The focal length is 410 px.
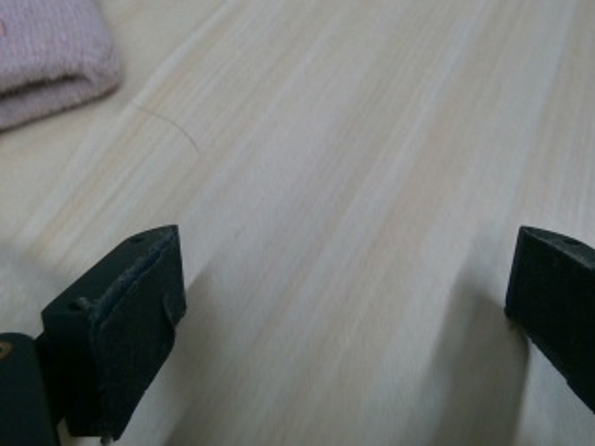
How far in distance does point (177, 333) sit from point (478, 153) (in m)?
0.102

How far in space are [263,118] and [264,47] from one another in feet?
0.108

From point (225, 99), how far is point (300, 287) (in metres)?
0.069

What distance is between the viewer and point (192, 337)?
0.101 metres

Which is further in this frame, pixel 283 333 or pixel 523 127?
pixel 523 127

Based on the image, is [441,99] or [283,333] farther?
[441,99]

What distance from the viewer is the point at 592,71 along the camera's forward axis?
0.138 m

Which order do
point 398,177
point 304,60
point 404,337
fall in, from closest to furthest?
point 404,337 < point 398,177 < point 304,60

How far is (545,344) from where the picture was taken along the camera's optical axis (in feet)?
0.259

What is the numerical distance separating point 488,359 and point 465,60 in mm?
102

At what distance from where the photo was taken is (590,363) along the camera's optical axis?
0.069 metres

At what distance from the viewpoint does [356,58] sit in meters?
0.143

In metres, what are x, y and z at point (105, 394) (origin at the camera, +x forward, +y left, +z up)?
(0.062, 0.029, -0.026)

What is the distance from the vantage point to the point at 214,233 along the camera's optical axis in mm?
113

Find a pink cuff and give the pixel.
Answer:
[0,64]

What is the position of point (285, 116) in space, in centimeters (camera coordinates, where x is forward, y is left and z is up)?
(13.1, 0.4, 3.5)

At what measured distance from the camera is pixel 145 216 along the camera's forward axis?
0.381 feet

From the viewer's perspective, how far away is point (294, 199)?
4.63 inches
